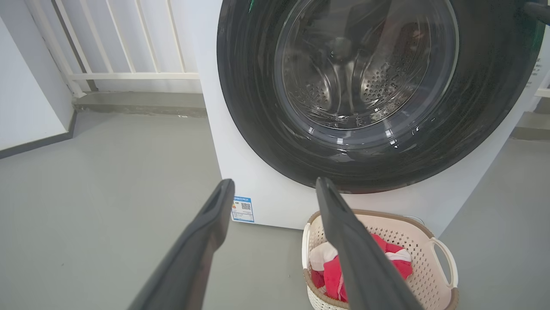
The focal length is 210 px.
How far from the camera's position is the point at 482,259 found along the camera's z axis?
0.53 metres

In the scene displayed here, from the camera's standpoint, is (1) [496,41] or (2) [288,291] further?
(2) [288,291]

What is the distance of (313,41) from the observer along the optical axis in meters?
0.36

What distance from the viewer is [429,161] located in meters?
0.36

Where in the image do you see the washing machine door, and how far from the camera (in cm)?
(257,107), 38.8 cm

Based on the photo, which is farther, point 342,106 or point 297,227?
point 297,227

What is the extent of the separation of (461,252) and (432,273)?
0.21 metres

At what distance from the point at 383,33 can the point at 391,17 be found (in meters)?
0.02

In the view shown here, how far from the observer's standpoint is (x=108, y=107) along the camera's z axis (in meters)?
1.32

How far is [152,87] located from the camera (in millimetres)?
1317

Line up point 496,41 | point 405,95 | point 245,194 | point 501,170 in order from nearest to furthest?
point 496,41 → point 405,95 → point 245,194 → point 501,170

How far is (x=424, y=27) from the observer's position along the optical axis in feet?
0.98

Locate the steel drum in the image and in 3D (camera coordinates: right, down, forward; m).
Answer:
(365, 77), at (0.163, -0.131, 0.376)

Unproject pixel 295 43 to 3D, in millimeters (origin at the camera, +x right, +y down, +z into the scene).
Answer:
(35, -183, 358)

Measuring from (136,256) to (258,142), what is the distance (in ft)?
1.62

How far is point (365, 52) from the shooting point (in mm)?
350

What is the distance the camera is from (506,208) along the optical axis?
667 mm

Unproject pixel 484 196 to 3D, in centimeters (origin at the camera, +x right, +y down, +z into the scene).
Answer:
(74.7, 16.7, 71.7)

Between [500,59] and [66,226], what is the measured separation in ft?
3.72
